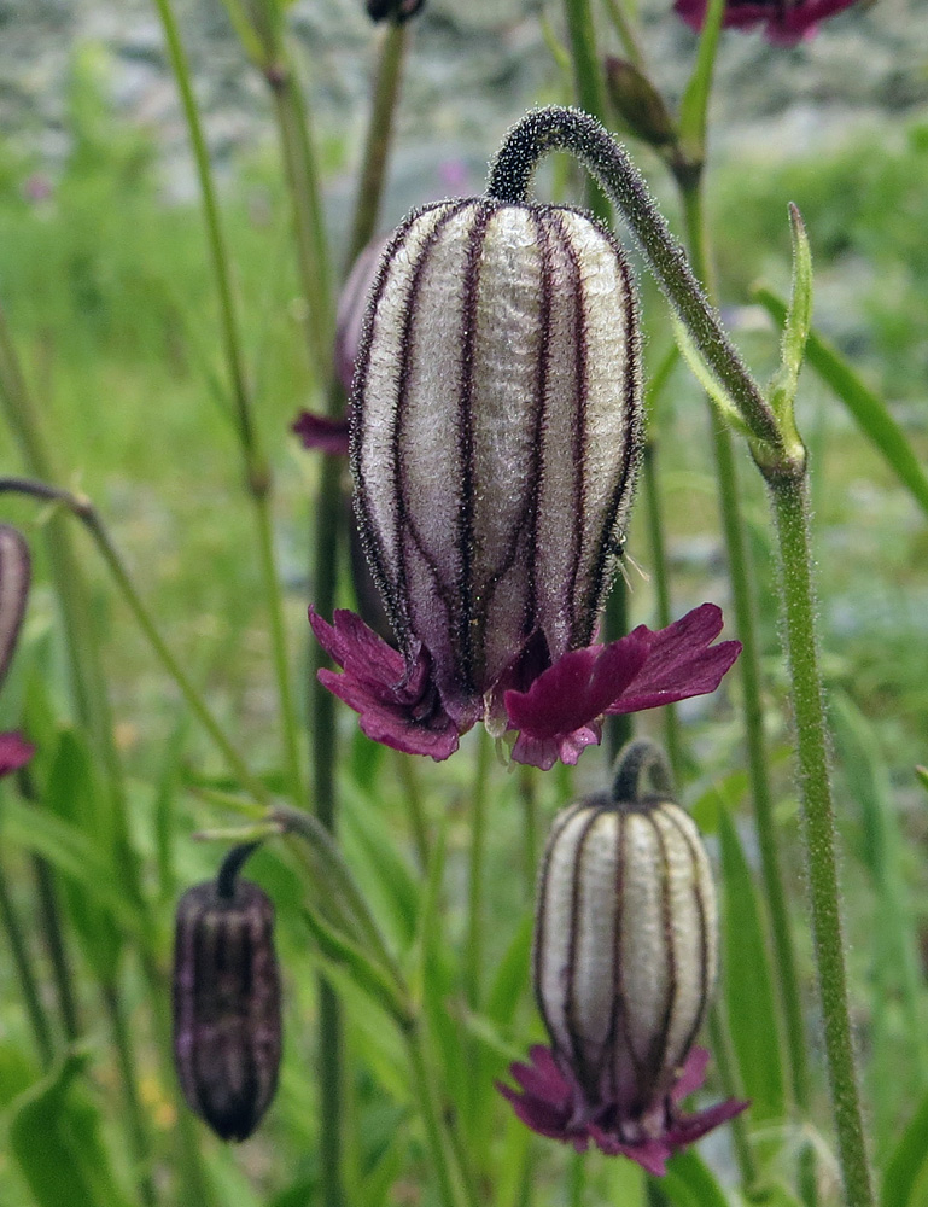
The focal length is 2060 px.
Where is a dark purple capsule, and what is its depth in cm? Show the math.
Pixel: (227, 1007)
Edges: (212, 881), (229, 1137)
Apparent size = √((229 - 212)² + (1137 - 881)²) = 257 px
True size ≈ 1.4 cm
Distance = focal length · true size / apparent size = 2060 · 1.4 / 257 = 11.2 cm
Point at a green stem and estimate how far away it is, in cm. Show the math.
Pixel: (752, 687)
Edges: (694, 180), (803, 1107)
Apparent size = √((803 - 694)² + (1107 - 180)²) = 933 px
True size ≈ 4.7 cm
Distance = focal length · true size / apparent size = 2060 · 4.7 / 933 = 10.4 cm
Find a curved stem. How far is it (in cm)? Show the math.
Pixel: (649, 240)
Edges: (533, 114), (794, 468)
Apparent size = √((794 - 533)² + (468 - 114)²) = 440 px
True size ≈ 1.7 cm
Distance = focal length · true size / apparent size = 2060 · 1.7 / 440 = 8.0 cm
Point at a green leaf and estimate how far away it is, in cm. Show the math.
Pixel: (750, 983)
Edges: (723, 809), (766, 1120)
Apparent size = √((766 - 723)² + (1120 - 809)²) = 314 px
True size ≈ 1.7 cm
Distance = focal length · true size / apparent size = 2060 · 1.7 / 314 = 11.2 cm
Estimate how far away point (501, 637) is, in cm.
8.0
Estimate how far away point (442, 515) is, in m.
0.080
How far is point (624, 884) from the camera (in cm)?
9.6
